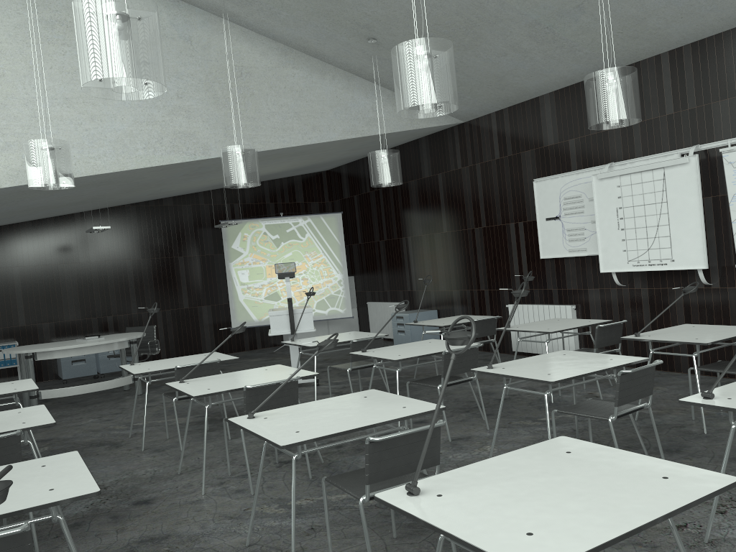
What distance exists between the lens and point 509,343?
862 cm

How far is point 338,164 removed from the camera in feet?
38.2

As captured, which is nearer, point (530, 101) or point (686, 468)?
point (686, 468)

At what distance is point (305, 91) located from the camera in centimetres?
768

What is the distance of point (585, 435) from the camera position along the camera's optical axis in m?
4.70

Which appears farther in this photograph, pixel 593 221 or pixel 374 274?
pixel 374 274

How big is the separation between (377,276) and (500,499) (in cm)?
929

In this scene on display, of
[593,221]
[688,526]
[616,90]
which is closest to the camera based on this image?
[688,526]

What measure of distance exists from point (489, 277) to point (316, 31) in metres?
3.93

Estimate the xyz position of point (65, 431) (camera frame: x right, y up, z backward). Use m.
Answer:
(-2.95, -1.52, -6.22)

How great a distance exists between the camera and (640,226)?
652 cm

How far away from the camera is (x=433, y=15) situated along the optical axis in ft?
21.2

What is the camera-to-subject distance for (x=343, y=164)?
11.9m

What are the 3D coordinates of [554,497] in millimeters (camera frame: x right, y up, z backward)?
(566, -670, -1933)

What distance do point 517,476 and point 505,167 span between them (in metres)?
6.71

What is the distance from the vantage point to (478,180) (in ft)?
29.0

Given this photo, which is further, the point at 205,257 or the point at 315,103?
the point at 205,257

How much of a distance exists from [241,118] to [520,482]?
19.7ft

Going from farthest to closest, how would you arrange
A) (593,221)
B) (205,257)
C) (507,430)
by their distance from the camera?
(205,257), (593,221), (507,430)

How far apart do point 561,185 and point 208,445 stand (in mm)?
4950

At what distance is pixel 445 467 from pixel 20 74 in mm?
5303

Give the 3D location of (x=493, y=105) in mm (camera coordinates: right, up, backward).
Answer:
(1630, 2218, -8282)

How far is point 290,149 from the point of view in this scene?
7.79m
